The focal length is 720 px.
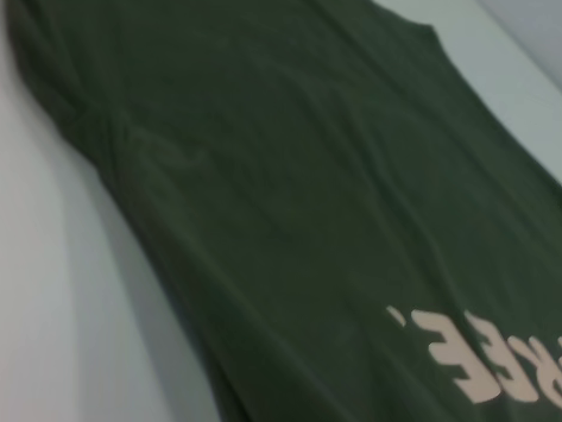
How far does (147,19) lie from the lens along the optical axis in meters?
0.445

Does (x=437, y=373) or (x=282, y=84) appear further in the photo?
(x=282, y=84)

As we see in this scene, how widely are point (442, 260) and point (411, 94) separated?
9.74 inches

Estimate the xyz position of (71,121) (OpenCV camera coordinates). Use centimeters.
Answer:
(-9.2, -3.9, 32.0)

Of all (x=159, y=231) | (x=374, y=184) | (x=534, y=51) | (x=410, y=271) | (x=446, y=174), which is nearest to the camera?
(x=159, y=231)

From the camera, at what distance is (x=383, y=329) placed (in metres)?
0.343

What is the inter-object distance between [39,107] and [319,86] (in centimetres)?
25.1

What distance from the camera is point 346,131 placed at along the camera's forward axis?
0.496m

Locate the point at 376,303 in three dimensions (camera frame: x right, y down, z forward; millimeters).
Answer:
(47, 46, 357)

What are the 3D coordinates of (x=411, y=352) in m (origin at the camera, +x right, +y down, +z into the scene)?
(0.062, 0.067, 0.342)

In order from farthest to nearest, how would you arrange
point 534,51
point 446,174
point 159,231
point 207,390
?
point 534,51
point 446,174
point 159,231
point 207,390

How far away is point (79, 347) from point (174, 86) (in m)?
0.200

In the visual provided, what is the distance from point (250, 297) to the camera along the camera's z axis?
11.93 inches

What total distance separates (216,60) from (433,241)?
17.6 centimetres

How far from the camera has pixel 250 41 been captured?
516mm

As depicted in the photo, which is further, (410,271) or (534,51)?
(534,51)

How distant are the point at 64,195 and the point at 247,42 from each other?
0.259 m

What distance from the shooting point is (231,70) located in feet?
1.515

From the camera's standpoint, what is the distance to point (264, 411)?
257 mm

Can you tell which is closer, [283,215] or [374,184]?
[283,215]

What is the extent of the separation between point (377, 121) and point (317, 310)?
253 mm

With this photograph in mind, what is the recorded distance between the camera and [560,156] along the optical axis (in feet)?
2.609

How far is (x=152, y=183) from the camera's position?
31.9cm
